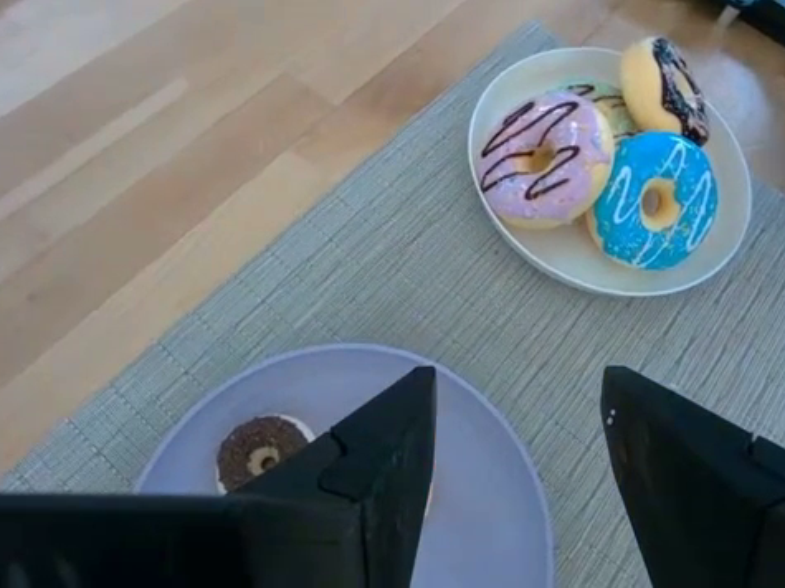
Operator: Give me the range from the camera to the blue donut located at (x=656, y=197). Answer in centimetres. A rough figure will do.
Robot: 32 centimetres.
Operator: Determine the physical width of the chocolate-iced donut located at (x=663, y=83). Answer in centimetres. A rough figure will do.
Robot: 5 centimetres.
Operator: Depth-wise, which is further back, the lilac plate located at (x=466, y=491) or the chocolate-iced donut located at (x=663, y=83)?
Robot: The chocolate-iced donut.
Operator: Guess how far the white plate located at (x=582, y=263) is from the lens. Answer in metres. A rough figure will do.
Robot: 0.33 metres.
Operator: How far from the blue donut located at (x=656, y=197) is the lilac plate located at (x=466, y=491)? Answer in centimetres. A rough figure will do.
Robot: 20 centimetres.
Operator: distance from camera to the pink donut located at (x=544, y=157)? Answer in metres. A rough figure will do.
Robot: 0.32 metres.
